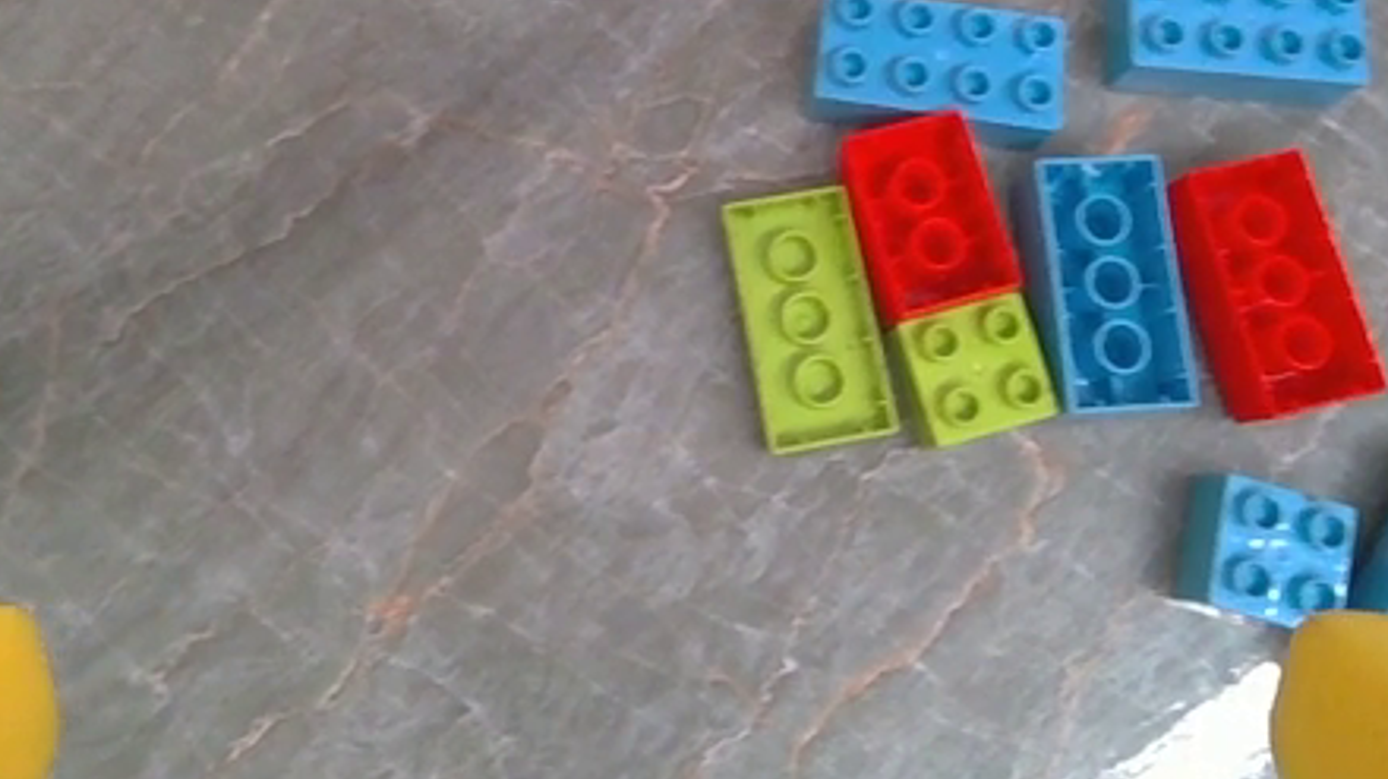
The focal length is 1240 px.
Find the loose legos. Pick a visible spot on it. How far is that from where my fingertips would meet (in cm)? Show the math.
Where the fingertips would meet: pixel (659, 667), depth: about 9.4 cm
Loose legos: pixel (1111, 282), depth: about 31.1 cm
Forward = object depth - fingertip depth = 31.1 - 9.4 = 21.7 cm
Right of the fingertips: about 11.6 cm
Down from the fingertips: about -1.6 cm
Distance = sqrt(forward^2 + right^2 + down^2) = sqrt(21.7^2 + 11.6^2 + (-1.6)^2) = 24.7 cm
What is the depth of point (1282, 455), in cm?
31.8
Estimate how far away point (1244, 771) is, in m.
0.299
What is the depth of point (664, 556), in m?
0.307
